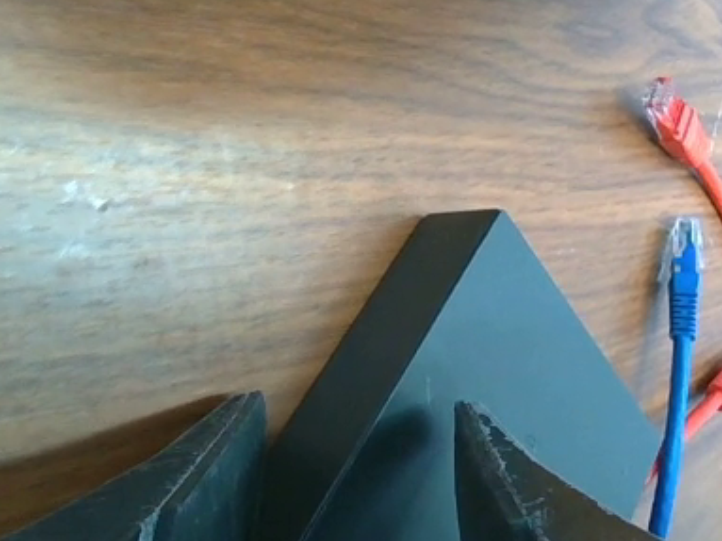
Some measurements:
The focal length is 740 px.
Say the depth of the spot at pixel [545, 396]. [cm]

17.6 cm

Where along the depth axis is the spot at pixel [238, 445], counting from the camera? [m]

0.120 m

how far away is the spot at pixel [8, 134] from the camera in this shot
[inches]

4.9 in

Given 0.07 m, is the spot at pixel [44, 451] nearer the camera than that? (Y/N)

N

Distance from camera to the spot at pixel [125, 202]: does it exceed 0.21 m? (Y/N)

N

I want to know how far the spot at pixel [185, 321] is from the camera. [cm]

14.4 cm

